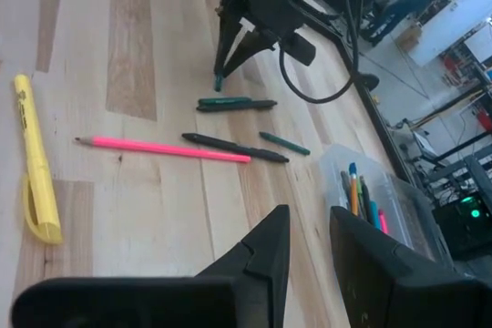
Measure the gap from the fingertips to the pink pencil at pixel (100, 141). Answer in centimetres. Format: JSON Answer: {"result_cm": 21.4}
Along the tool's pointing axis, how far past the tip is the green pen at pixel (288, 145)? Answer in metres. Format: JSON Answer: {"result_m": 0.300}
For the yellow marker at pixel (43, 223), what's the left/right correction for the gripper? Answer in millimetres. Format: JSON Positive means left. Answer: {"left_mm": 161}
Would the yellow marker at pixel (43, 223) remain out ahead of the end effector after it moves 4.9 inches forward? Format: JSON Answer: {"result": false}
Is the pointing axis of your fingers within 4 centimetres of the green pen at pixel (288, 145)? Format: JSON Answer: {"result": false}
